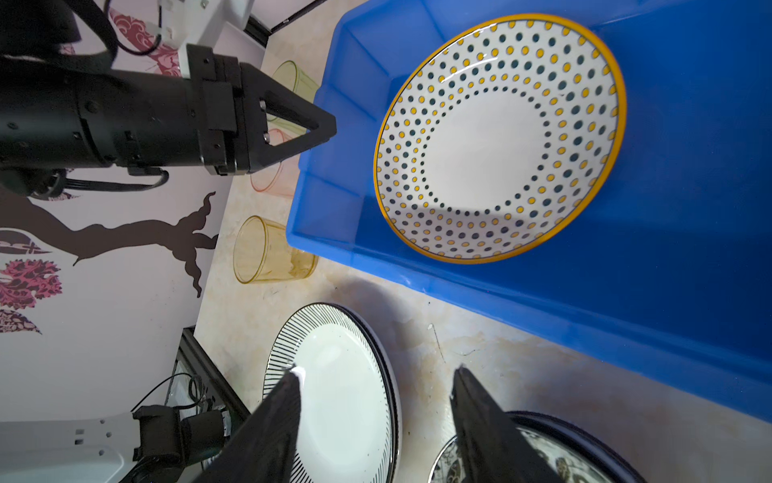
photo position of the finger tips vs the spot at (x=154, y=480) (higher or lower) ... higher
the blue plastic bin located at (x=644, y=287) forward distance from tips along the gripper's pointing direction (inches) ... 3.1
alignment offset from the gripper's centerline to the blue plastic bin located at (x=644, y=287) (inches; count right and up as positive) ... [7.1, -1.0]
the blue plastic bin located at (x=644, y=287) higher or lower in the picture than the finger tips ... higher
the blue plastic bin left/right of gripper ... right
